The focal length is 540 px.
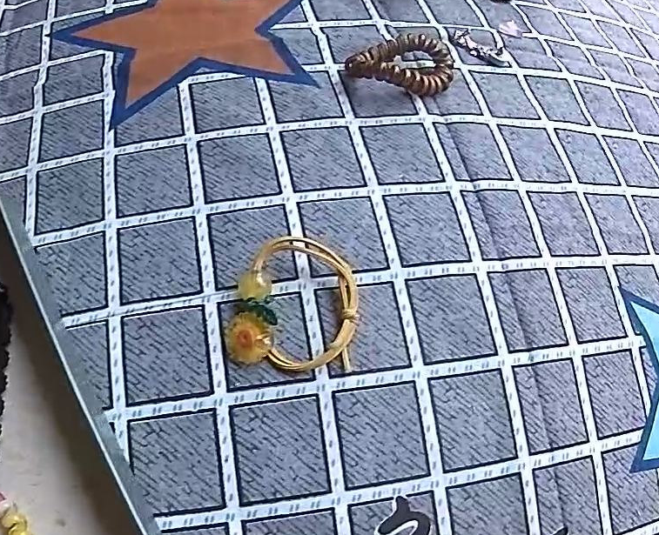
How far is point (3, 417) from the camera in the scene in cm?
17.6

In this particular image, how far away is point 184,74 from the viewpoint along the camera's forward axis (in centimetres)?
27.4

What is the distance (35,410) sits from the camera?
17.9 cm

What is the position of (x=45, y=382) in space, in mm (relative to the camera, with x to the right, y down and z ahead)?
(-110, 42, 185)

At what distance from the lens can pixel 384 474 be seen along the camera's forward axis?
19.2 cm

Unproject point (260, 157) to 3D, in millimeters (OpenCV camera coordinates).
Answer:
(-31, -53, 251)

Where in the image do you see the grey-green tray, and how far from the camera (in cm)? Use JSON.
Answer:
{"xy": [74, 374], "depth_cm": 15.9}

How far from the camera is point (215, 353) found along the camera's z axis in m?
0.205

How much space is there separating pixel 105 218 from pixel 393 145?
142 millimetres

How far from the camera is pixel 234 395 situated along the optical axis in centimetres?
19.7

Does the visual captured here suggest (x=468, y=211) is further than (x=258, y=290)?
Yes

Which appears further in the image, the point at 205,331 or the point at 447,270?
the point at 447,270

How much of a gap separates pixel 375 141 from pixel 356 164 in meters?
0.020

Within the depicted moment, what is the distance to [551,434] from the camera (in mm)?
209

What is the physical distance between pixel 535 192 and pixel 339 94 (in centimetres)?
11.2

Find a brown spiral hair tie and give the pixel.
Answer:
(404, 65)

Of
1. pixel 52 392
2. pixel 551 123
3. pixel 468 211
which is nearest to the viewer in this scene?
pixel 52 392

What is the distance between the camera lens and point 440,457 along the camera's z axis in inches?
7.79

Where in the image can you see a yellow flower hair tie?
[300, 320]

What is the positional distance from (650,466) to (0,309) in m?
0.300
